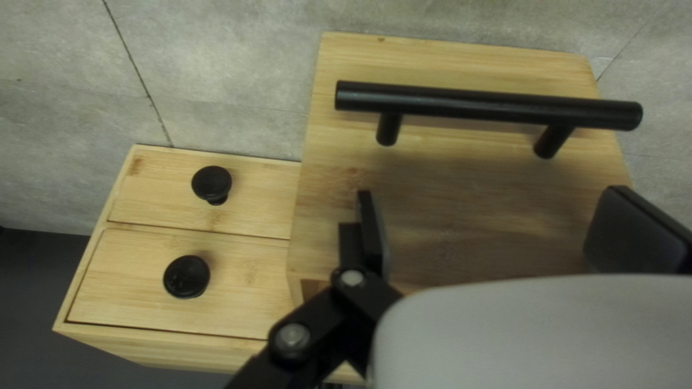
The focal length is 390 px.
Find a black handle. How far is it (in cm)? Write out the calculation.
Pixel: (212, 181)
Endpoints: (194, 174), (228, 191)
Size in pixels = √((228 - 194)² + (191 - 174)²) = 38 px
Physical size ≈ 3.1 cm
Distance = focal length × physical size / size in pixels = 390 × 3.1 / 38 = 31.8 cm
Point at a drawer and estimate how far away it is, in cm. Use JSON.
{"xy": [157, 201], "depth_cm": 31.8}
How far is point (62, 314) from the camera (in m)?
0.274
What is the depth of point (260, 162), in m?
0.355
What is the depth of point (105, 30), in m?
0.244
